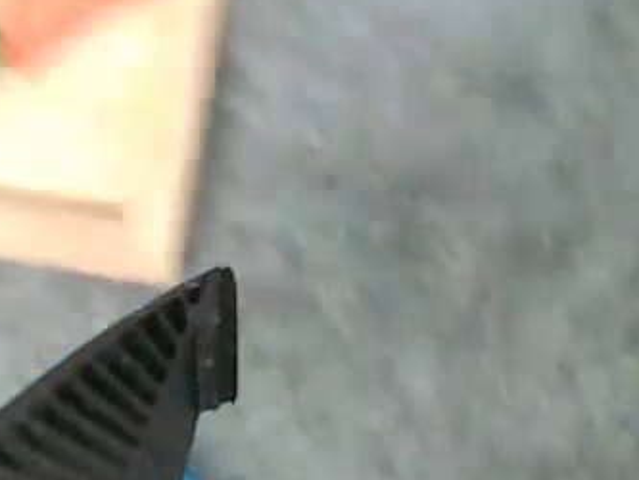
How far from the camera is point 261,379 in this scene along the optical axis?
0.18m

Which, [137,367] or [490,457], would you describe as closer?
[137,367]

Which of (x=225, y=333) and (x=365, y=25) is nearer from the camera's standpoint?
(x=225, y=333)

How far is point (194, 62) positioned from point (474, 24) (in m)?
0.06

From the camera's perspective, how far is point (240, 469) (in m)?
0.19

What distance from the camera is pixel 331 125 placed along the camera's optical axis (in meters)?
0.18

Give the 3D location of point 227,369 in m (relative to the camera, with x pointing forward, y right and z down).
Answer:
(0.122, -0.013, 0.018)

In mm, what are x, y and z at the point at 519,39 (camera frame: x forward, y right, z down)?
(183, 42, -42)

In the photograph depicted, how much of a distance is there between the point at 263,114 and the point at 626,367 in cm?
9.4

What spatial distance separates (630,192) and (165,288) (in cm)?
10.0

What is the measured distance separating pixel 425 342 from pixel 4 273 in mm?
88

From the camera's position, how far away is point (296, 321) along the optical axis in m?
0.18

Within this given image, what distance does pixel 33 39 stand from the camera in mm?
170

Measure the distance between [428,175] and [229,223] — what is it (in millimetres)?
43

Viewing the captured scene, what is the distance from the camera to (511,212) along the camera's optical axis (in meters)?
0.19

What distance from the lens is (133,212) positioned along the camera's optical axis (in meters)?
0.17

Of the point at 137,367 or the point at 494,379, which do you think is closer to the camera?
the point at 137,367

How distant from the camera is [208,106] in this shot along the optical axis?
0.578ft

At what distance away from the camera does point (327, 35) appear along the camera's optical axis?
17.8cm

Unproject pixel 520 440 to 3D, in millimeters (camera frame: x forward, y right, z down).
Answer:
(193, 42, 42)

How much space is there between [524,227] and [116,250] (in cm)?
8.5
